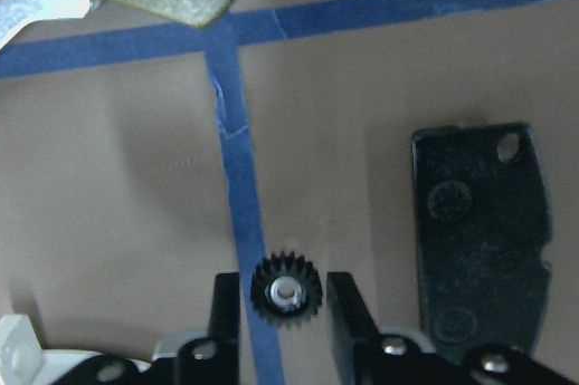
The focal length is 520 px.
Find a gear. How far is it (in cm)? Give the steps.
Location: (287, 292)
Opposite edges: (252, 289), (321, 289)
Size in the image = 321 - 252 = 69 px
Physical size ≈ 2.1 cm
Distance = focal length * physical size / size in the image = 520 * 2.1 / 69 = 15.8 cm
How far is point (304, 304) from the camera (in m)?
0.160
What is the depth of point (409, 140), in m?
0.165
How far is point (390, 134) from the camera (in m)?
0.165
